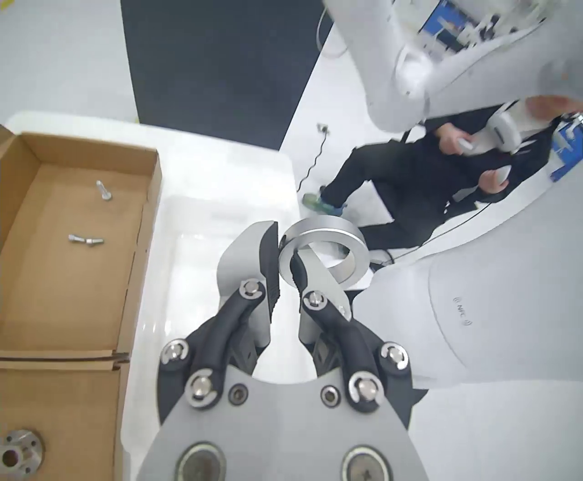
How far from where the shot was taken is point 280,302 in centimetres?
39.3

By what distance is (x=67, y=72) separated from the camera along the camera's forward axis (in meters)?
1.305

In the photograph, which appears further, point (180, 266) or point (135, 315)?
point (180, 266)

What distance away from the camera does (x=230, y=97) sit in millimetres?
997

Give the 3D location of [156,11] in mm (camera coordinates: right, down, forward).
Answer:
(-446, -811, 683)

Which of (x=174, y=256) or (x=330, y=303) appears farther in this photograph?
(x=174, y=256)

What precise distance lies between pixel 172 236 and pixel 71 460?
319mm

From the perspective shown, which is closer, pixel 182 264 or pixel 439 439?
pixel 182 264

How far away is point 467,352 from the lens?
28.6cm

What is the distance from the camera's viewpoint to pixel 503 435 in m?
1.234

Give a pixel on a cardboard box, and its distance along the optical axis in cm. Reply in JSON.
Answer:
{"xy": [152, 181], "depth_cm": 34.3}

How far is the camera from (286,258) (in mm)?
126

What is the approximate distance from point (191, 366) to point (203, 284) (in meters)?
0.315

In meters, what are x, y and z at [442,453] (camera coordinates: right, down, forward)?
(0.843, 1.117, 1.032)

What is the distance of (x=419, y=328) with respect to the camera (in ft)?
1.069

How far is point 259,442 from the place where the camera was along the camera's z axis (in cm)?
4.8

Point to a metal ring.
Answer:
(326, 227)

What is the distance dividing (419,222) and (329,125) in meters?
1.475

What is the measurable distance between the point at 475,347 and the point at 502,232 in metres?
0.161
